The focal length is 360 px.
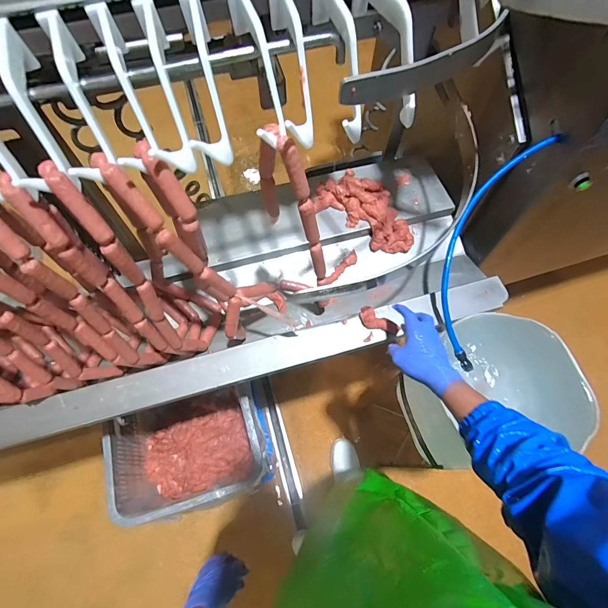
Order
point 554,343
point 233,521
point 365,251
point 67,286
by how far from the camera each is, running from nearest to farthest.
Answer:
1. point 67,286
2. point 554,343
3. point 365,251
4. point 233,521

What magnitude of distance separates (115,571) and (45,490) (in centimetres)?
39.2

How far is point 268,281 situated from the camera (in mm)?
838

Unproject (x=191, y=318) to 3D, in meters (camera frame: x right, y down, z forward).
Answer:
(-0.256, 0.033, 0.813)

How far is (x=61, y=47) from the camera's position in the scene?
36.7 cm

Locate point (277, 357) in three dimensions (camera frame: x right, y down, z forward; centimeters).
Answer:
(-5.3, 10.9, 72.7)

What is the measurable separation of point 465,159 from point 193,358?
0.692 metres

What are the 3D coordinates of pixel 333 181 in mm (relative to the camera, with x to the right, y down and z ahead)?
(72, -299, 874)

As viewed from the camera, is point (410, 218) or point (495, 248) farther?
point (495, 248)

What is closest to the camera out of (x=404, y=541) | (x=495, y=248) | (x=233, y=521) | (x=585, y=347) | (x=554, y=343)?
(x=404, y=541)

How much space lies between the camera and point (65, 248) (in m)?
0.437

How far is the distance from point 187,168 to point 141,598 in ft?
5.051

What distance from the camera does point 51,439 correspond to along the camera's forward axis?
1326 mm

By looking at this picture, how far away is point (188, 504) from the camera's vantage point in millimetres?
822

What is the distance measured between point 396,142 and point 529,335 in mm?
562

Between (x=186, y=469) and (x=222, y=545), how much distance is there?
0.459 m

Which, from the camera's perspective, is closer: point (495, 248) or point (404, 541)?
point (404, 541)

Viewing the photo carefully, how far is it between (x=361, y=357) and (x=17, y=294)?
3.813 ft

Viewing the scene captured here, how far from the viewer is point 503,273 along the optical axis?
1.050 m

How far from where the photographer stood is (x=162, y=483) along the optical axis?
3.303 feet

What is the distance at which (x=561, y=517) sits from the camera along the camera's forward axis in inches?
12.37

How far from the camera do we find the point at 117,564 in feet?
4.182

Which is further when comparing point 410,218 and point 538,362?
point 410,218
